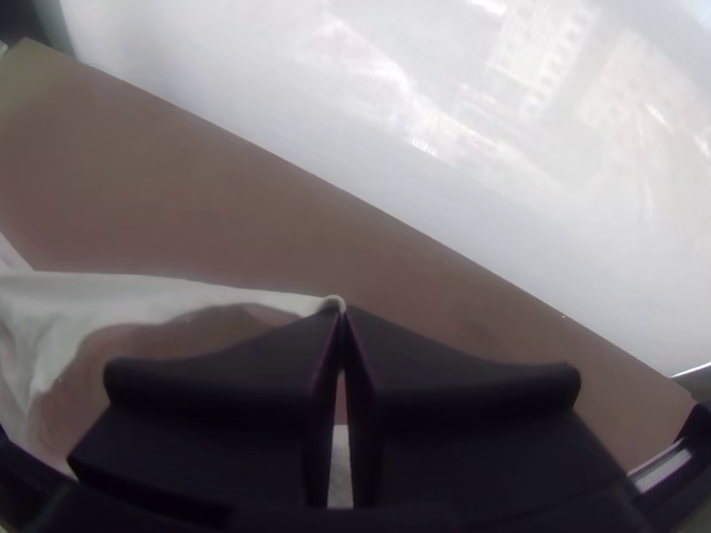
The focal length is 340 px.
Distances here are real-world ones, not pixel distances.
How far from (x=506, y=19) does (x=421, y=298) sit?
260 mm

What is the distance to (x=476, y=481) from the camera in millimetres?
32

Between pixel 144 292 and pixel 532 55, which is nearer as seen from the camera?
pixel 144 292

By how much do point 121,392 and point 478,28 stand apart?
35.2cm

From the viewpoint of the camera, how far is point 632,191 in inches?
10.99

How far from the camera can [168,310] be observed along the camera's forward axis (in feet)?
0.567

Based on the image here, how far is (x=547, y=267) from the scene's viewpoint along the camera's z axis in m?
0.449

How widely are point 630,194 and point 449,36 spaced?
26.6 cm

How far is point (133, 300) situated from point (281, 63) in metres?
0.386

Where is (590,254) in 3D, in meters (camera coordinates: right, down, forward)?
(0.320, -0.007, 0.384)

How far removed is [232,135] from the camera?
0.225 m

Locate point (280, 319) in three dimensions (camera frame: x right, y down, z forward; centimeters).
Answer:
(-4.0, 2.9, 18.1)

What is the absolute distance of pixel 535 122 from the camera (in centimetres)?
29.7

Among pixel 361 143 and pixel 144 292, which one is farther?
pixel 361 143

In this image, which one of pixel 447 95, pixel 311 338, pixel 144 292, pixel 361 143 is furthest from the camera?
pixel 361 143

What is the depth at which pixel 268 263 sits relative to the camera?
0.631ft

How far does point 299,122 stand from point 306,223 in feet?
1.164

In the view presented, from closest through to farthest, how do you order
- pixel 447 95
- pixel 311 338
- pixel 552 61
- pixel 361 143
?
pixel 311 338, pixel 552 61, pixel 447 95, pixel 361 143

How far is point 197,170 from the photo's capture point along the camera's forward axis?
21.1 cm

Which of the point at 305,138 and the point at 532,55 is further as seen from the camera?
the point at 305,138

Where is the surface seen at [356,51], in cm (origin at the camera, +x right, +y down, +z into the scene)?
(0.3, -24.9, 33.9)

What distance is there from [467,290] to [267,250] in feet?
0.402

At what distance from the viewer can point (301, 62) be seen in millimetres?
390
